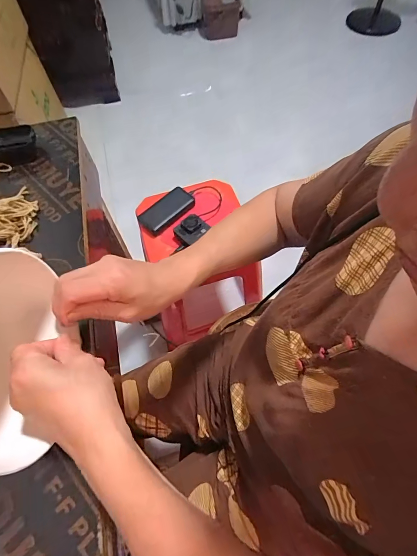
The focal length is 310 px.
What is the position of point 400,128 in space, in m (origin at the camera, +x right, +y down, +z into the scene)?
(0.173, -0.135, 0.278)

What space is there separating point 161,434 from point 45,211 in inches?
17.05

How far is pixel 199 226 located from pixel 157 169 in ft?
5.27

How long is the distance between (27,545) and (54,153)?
1.592ft

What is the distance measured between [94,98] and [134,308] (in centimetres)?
209.8

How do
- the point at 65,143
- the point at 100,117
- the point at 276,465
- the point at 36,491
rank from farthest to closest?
1. the point at 100,117
2. the point at 65,143
3. the point at 276,465
4. the point at 36,491

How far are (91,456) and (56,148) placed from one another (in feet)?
1.50

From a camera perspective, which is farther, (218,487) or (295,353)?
(218,487)

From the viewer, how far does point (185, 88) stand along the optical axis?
8.058 feet

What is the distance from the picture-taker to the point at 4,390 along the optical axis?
32.2 centimetres

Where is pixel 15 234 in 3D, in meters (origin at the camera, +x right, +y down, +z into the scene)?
(-0.248, -0.056, 0.397)

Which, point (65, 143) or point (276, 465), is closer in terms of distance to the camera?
point (276, 465)

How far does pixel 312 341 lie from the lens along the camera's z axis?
0.29 m

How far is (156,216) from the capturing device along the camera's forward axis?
0.83 meters

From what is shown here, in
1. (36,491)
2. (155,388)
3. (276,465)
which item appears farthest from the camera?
(155,388)

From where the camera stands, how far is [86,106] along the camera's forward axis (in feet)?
6.01

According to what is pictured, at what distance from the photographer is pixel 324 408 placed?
256 mm

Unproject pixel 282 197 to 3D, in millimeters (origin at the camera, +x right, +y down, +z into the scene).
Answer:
(100, -108, 414)

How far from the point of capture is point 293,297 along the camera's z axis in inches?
12.60

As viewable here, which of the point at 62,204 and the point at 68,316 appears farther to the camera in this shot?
the point at 62,204

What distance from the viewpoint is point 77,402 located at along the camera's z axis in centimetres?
23.5

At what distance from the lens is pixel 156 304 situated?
0.32 meters

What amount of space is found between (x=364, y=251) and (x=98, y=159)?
6.032 ft
